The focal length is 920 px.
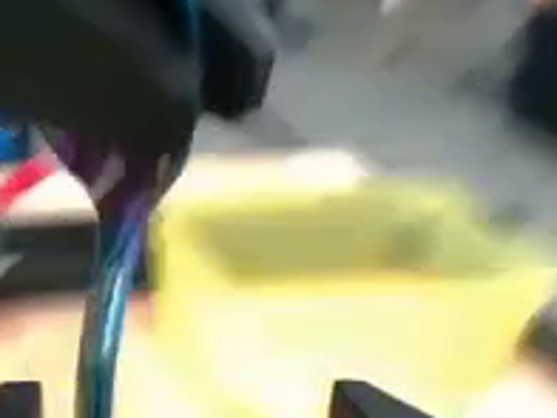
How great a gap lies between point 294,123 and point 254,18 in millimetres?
3356

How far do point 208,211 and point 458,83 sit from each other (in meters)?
3.78

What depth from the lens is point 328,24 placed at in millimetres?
4838

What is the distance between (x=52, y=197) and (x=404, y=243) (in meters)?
0.24

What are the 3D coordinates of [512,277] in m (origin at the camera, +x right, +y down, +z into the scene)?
(0.116, 0.036, 0.497)

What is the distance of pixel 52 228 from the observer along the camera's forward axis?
0.55 metres

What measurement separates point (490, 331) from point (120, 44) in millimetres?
420

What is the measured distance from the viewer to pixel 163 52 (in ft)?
0.35

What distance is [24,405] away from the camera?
9.3 centimetres

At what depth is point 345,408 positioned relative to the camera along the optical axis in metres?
0.11

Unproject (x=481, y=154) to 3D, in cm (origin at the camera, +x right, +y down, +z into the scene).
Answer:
(68.7, -18.3, 341.6)

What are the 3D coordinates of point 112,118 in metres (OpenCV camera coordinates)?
(-0.021, -0.011, 0.112)

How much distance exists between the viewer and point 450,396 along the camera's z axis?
0.50m

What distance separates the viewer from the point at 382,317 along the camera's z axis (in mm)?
462

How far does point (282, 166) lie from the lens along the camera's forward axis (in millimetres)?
768

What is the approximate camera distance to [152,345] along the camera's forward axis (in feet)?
1.62

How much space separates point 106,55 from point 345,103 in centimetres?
368.0
